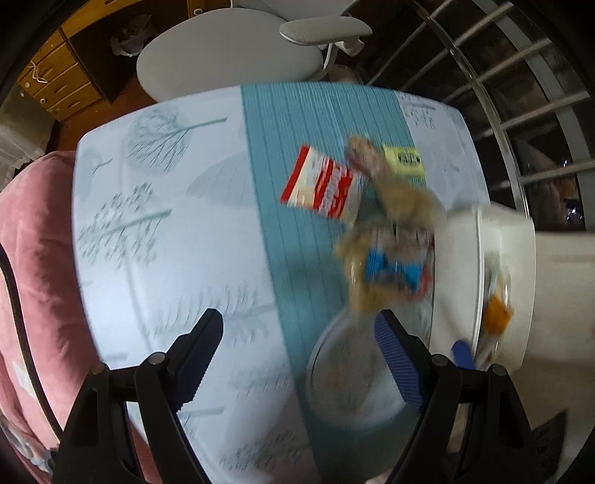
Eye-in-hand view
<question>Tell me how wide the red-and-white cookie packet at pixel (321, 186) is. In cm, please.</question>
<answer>8.2cm</answer>
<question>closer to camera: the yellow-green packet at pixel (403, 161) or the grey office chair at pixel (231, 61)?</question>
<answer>The yellow-green packet</answer>
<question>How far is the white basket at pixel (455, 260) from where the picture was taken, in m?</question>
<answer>0.246m</answer>
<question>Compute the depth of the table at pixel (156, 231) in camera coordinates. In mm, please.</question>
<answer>205mm</answer>
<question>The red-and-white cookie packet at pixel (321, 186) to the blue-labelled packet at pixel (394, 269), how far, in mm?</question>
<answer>118mm</answer>
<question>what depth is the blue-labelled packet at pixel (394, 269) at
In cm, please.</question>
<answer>22.3cm</answer>
